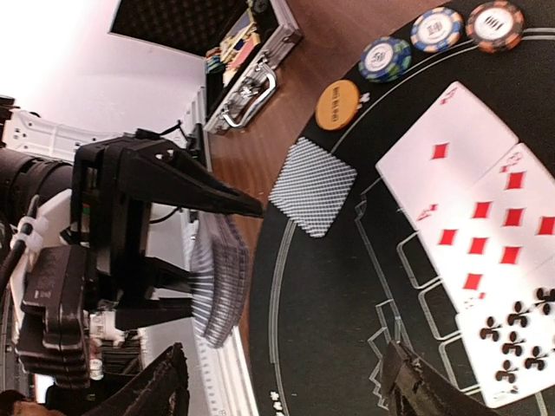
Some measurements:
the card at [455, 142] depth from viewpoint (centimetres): 15.8
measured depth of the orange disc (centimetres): 24.5
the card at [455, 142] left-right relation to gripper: right
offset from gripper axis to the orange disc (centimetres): 4.7 right, then 7.1 up
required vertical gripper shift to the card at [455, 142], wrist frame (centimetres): 5.9 up
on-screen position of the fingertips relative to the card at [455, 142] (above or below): below
